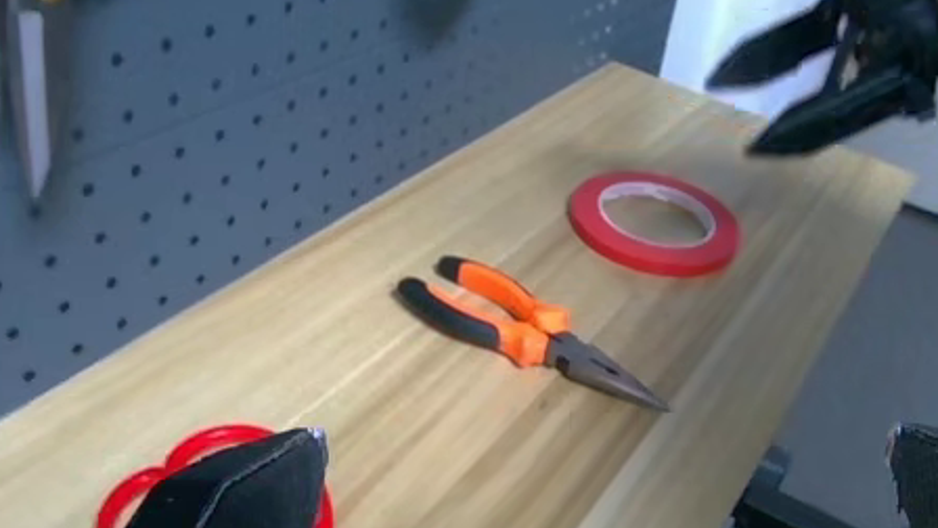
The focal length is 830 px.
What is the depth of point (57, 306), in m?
0.36
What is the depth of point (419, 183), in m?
0.55
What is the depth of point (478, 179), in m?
0.56
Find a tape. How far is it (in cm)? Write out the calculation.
Location: (712, 252)
Edge pixels: (570, 207), (737, 240)
Apparent size = √((737 - 570)² + (240 - 207)²) = 170 px
Real size ≈ 11.1 cm
Distance = focal length × real size / apparent size = 830 × 11.1 / 170 = 54.2 cm
